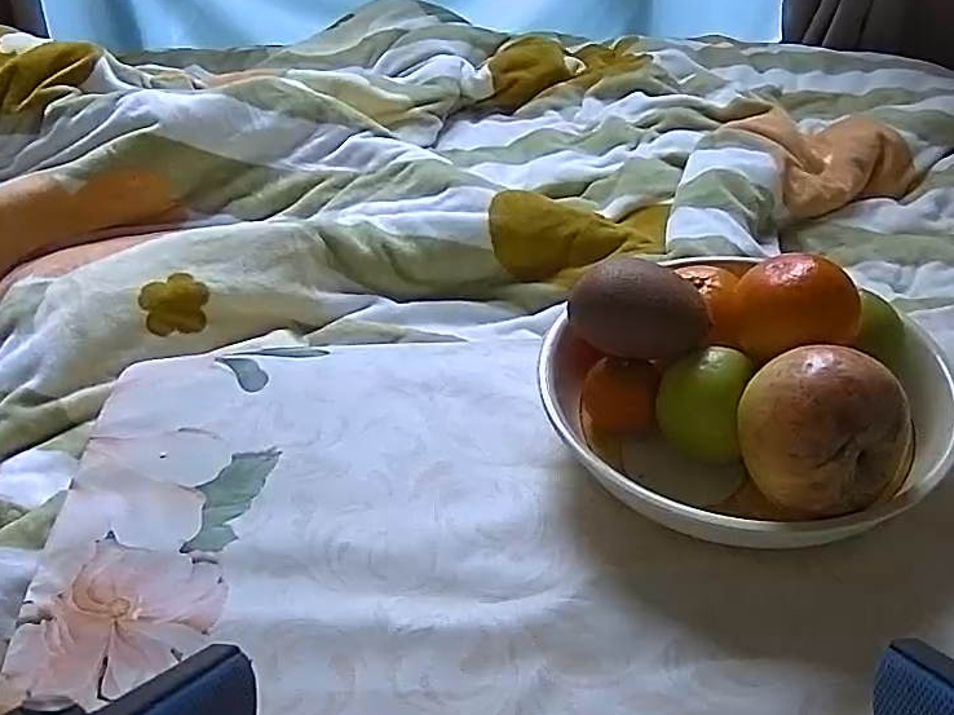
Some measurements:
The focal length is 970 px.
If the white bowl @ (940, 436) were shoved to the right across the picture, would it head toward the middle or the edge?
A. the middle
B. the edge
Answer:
B
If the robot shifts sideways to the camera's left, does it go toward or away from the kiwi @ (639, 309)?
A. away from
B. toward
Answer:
A
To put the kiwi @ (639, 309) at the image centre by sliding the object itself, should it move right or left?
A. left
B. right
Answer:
A
